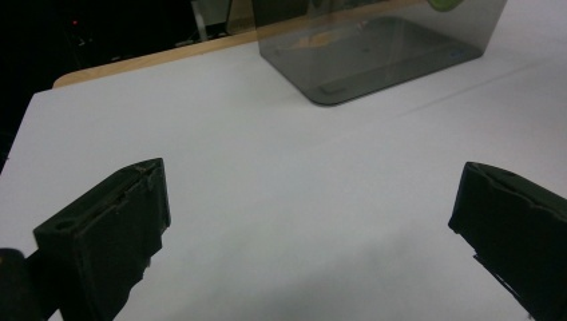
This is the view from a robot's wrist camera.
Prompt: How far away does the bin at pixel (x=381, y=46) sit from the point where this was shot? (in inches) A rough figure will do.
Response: About 10 in.

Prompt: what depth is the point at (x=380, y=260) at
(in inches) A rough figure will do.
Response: 6 in, roughly.

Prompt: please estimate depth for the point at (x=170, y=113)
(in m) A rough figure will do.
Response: I'd estimate 0.29 m.

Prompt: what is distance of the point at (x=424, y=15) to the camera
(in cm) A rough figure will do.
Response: Roughly 26 cm.

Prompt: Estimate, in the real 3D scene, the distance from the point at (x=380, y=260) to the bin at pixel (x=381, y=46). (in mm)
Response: Approximately 185 mm.

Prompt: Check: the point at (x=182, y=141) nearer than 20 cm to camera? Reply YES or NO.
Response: NO

